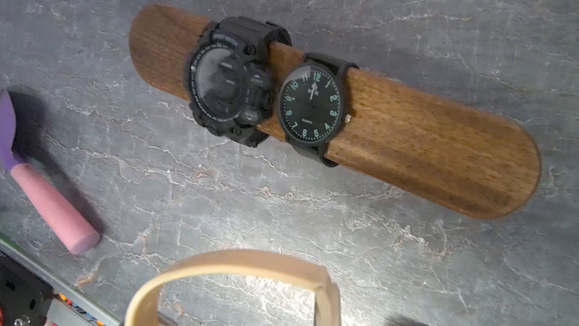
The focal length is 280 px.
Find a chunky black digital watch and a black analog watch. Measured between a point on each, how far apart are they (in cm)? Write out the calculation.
Chunky black digital watch: at (223, 88), depth ≈ 15.4 cm
Black analog watch: at (310, 109), depth ≈ 14.8 cm
Gap across the image ≈ 5.0 cm
Depth gap = 15.4 - 14.8 = 0.6 cm
Straight-line distance = √(gap across the image² + depth gap²) = √(5.0² + 0.6²) = 5.0 cm
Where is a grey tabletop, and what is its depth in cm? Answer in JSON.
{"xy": [568, 295], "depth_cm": 20.4}
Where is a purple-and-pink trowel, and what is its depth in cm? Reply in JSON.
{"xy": [47, 191], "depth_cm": 26.9}
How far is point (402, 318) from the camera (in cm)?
22.5
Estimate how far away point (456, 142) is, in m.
0.14
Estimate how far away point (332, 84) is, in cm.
14.3
